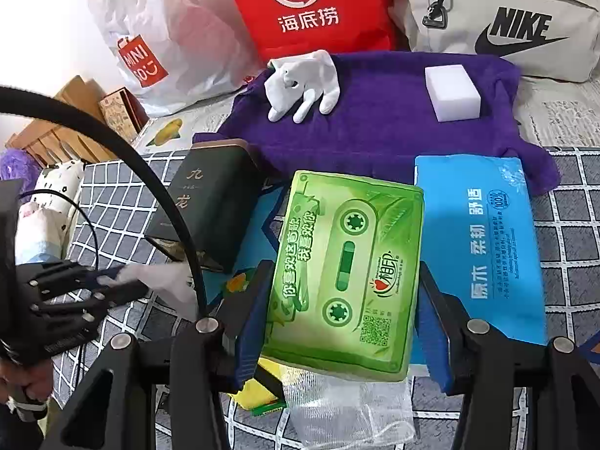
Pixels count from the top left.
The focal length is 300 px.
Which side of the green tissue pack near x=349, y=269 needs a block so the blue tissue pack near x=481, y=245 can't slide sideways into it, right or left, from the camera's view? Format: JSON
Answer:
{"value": "right"}
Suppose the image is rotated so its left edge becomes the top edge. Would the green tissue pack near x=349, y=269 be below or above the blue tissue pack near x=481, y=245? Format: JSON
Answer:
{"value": "above"}
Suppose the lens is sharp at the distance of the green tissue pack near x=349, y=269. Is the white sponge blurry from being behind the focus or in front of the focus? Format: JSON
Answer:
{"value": "behind the focus"}
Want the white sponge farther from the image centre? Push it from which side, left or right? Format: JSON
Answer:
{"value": "left"}
